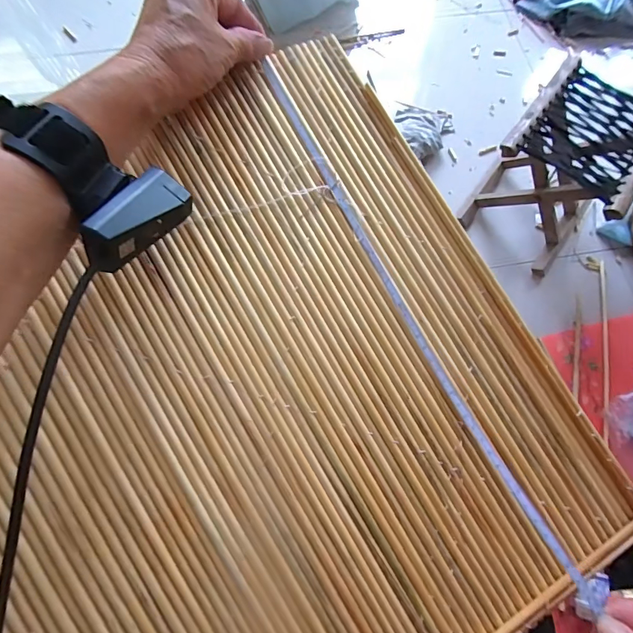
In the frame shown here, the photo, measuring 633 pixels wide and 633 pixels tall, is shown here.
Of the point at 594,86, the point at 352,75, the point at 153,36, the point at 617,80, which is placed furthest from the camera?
the point at 617,80

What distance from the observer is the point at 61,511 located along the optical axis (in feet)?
0.868

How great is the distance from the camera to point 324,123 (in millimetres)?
332

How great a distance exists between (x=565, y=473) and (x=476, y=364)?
107 millimetres

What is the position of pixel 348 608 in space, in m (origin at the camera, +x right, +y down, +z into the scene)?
(0.023, 0.203, 0.280)

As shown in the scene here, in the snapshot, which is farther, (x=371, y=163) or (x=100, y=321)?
(x=371, y=163)

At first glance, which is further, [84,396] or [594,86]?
[594,86]

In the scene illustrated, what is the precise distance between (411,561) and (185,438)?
0.184 metres

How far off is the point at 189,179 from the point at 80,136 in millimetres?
98

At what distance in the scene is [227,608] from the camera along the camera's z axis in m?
0.275

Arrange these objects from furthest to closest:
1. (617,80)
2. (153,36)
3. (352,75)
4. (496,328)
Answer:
(617,80) → (352,75) → (496,328) → (153,36)

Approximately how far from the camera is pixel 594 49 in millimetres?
996

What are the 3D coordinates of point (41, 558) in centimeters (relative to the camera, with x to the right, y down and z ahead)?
(-17.1, 15.0, 25.8)

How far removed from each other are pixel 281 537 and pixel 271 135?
12.25 inches

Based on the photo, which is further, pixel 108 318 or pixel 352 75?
pixel 352 75

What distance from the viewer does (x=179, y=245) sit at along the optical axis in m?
0.297

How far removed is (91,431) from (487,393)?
291 millimetres

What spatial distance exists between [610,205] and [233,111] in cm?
62.1

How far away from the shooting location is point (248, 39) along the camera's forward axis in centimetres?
30.3

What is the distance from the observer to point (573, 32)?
99.2 centimetres

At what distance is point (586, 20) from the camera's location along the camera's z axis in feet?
3.201

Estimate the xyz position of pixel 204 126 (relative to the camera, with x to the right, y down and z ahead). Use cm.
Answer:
(-9.0, -15.5, 31.6)

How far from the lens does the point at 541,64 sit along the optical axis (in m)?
0.989
